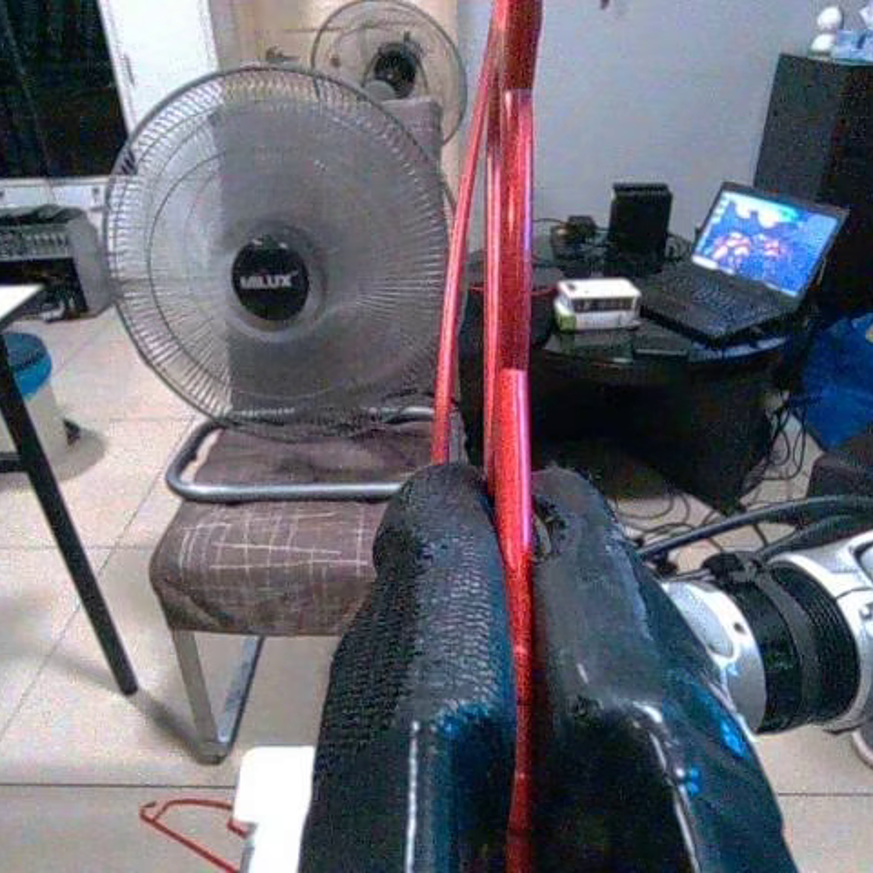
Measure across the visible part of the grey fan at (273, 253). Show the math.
Actual size ~ 45.3 cm
Edge pixels: (257, 426), (291, 69)
Apparent size = sqrt((291 - 257)**2 + (426 - 69)**2) = 359 px
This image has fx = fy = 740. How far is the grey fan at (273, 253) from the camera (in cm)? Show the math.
Depth = focal length * actual size / apparent size = 740 * 45.3 / 359 = 93.4 cm
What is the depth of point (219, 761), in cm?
114.0
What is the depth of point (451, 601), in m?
0.063
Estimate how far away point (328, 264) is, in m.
0.885
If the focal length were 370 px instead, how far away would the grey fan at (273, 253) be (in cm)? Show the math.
Depth = focal length * actual size / apparent size = 370 * 45.3 / 359 = 46.7 cm
